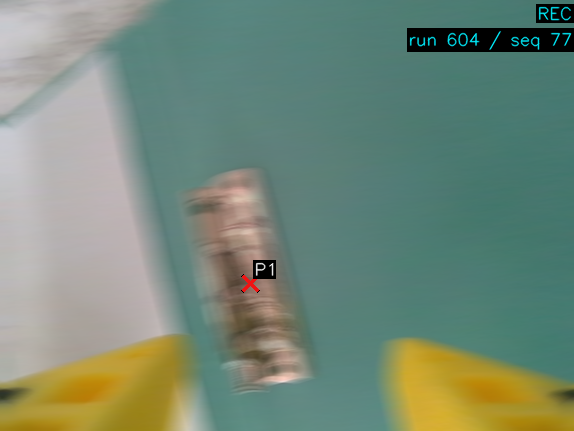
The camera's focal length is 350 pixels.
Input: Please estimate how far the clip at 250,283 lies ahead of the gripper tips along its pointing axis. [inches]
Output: about 2.5 in
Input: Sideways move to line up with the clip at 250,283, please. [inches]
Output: left by 0.7 in
